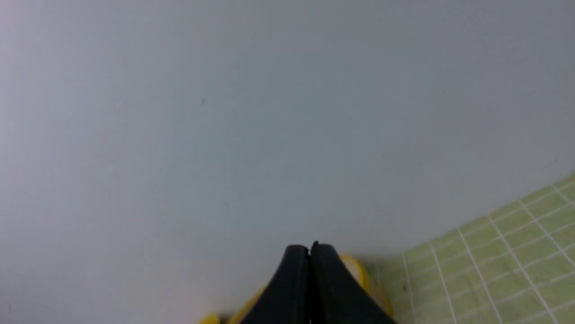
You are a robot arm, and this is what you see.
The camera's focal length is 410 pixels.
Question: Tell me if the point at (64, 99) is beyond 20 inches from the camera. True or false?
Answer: True.

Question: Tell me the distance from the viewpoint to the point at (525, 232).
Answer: 21.1 inches.

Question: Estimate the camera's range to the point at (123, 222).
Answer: 29.5 inches.

